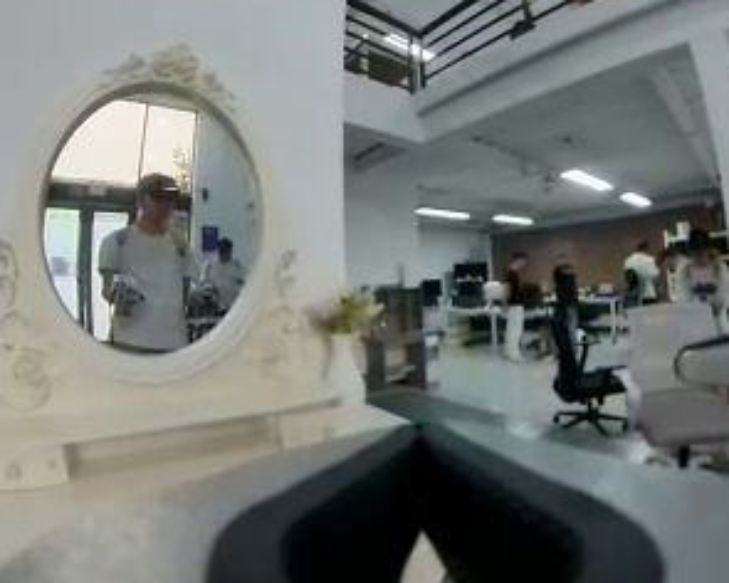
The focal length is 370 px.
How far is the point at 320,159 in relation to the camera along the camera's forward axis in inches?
42.63

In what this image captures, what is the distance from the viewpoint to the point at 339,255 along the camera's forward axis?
3.705 feet

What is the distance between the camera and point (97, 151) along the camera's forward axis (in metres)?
0.777

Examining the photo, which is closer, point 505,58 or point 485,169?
point 505,58

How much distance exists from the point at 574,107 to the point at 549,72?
84.8 centimetres

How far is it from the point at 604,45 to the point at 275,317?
280.5cm

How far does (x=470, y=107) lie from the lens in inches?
119.25

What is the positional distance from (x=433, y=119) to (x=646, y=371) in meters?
2.907

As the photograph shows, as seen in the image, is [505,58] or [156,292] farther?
[505,58]

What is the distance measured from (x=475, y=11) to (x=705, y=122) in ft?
9.747

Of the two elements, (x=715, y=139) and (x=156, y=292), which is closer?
(x=156, y=292)

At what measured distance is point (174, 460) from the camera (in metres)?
0.749

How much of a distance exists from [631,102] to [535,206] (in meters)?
2.501

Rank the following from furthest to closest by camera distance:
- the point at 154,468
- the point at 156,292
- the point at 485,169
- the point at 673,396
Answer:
the point at 485,169, the point at 673,396, the point at 156,292, the point at 154,468

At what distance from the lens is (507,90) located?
269.2cm

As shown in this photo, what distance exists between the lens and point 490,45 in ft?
9.488

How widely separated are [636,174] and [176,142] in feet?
19.456

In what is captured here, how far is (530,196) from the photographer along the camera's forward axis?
5041mm

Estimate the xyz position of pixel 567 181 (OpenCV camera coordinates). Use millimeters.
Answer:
(2918, -1551, 4745)

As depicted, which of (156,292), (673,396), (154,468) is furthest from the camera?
(673,396)

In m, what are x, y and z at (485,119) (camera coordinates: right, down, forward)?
(1.082, -1.546, 3.020)

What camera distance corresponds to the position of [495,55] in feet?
8.674

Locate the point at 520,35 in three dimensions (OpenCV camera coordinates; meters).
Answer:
(1.327, -2.213, 2.604)
